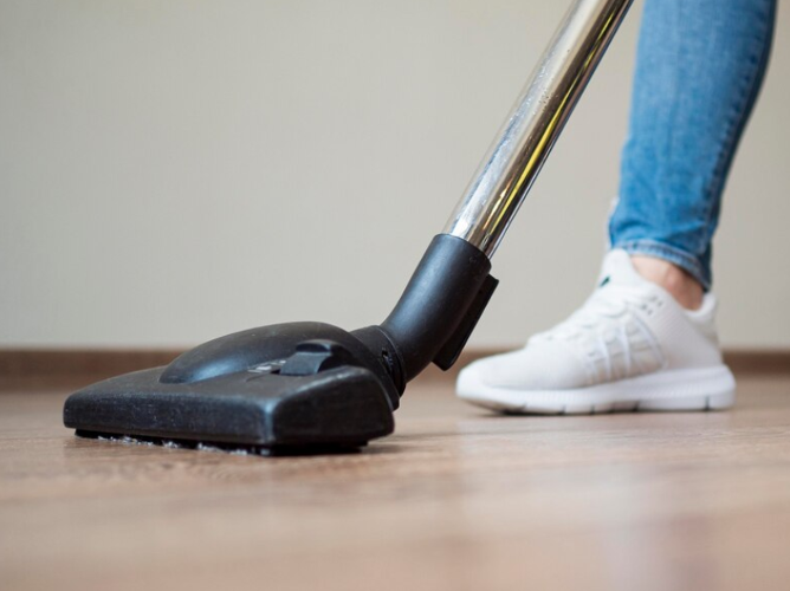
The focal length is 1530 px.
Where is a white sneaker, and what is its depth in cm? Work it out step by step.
Position in the image: (612, 356)
Edges: (458, 382), (716, 337)
Apparent span = √((716 - 458)² + (382 - 337)²) = 262 px
Real span ≈ 25.2 cm
Distance = focal length × real span / apparent span = 1530 × 25.2 / 262 = 147.2 cm
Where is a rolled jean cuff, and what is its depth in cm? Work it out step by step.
Position in the image: (668, 257)
Edges: (614, 242), (710, 274)
Apparent span = √((710 - 614)² + (274 - 242)²) = 101 px
Real span ≈ 10.0 cm
Distance = focal length × real span / apparent span = 1530 × 10.0 / 101 = 151.5 cm
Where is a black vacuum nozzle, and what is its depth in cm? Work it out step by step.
Position in the image: (298, 372)
Edges: (78, 433), (483, 309)
Apparent span = √((483 - 78)² + (433 - 309)²) = 424 px
Real span ≈ 29.0 cm
Distance = focal length × real span / apparent span = 1530 × 29.0 / 424 = 104.6 cm
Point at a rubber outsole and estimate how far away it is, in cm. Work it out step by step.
Position in the image: (612, 394)
Edges: (463, 398), (735, 389)
Apparent span = √((735 - 463)² + (398 - 389)²) = 272 px
Real span ≈ 26.3 cm
Distance = focal length × real span / apparent span = 1530 × 26.3 / 272 = 147.9 cm
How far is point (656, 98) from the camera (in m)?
1.546
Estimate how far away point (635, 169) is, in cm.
154.9
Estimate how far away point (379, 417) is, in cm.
100.3
